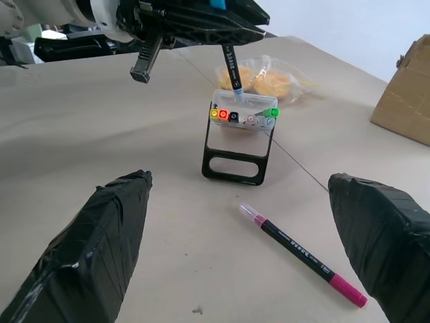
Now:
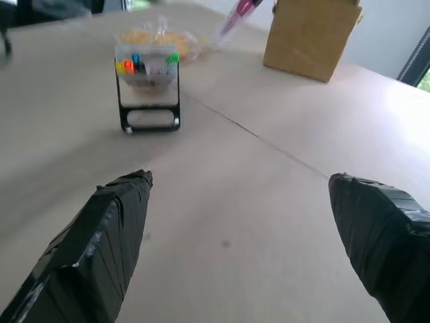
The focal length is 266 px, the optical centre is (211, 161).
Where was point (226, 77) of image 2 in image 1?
[324, 130]
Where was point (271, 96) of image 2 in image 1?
[375, 162]
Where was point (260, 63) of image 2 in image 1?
[367, 119]
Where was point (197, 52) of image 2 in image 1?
[297, 95]
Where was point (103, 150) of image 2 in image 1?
[180, 191]
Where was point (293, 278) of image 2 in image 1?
out of view
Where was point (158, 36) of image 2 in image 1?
[259, 75]
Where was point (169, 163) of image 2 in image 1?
[242, 222]
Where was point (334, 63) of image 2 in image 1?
out of view
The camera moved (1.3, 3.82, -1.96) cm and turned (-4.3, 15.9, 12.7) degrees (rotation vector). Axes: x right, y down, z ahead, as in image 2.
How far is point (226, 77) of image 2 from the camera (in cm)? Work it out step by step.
Match in image 1: (324, 130)
Lens distortion: small
Corrected for the turn = (324, 130) rotated by (4.3, -15.9, -12.7) degrees = (235, 97)
Disparity in y = 97 - 77 = 20 px
Pixels from centre = 97 - 161 = -64 px
Depth = (focal length * move down - pixels from centre * move ahead) / disparity = (266 * 3.82 - (-64) * (-1.96)) / 20 = (1016.12 - 125.44) / 20 = 890.68 / 20 = 44.5 cm
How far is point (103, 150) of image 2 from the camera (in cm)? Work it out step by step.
Match in image 1: (180, 191)
Lens distortion: small
Corrected for the turn = (180, 191) rotated by (4.3, -15.9, -12.7) degrees = (108, 187)
Disparity in y = 187 - 150 = 37 px
Pixels from centre = 187 - 161 = 26 px
Depth = (focal length * move down - pixels from centre * move ahead) / disparity = (266 * 3.82 - 26 * (-1.96)) / 37 = (1016.12 - (-50.96)) / 37 = 1067.08 / 37 = 28.8 cm
